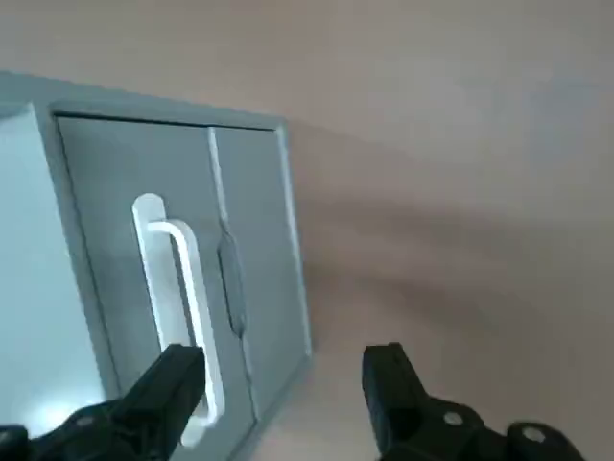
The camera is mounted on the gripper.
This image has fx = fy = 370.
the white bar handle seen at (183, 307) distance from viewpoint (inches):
12
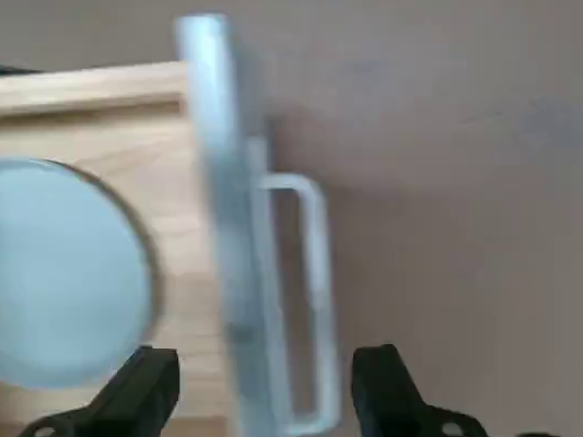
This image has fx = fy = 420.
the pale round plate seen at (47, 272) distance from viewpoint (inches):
12
